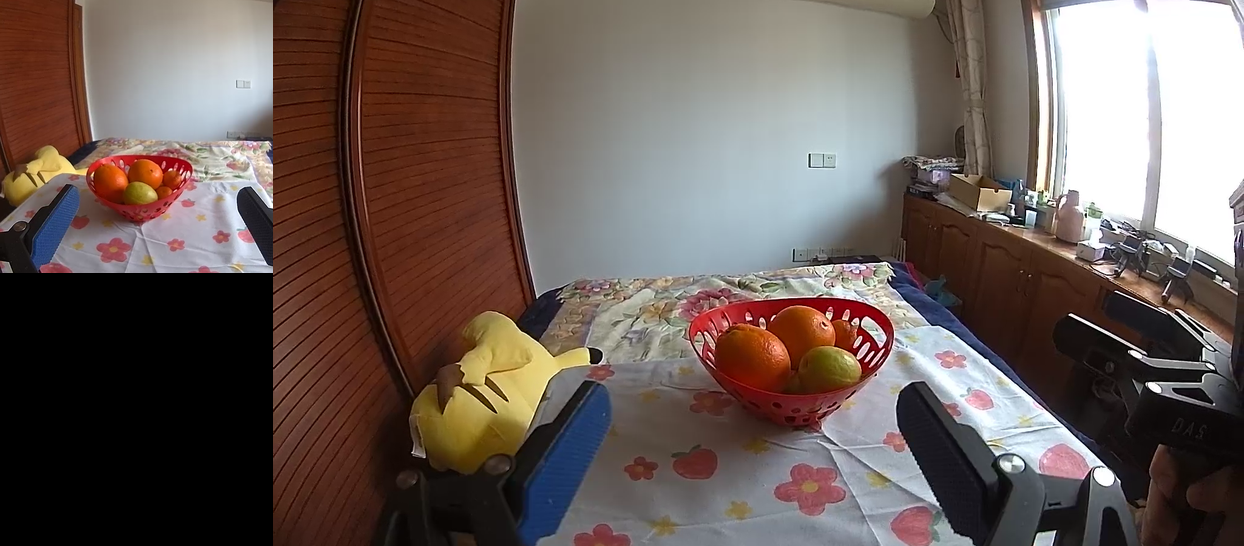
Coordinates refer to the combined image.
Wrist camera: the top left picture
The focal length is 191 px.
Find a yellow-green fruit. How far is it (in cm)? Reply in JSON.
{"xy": [139, 193], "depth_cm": 33.8}
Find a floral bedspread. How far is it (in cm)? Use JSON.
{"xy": [225, 155], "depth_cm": 127.3}
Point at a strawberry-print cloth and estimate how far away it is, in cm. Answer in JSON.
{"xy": [163, 261], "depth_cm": 28.8}
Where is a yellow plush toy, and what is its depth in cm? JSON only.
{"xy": [39, 174], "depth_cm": 71.4}
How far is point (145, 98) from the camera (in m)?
2.262
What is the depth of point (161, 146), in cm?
147.0
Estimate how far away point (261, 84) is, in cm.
189.8
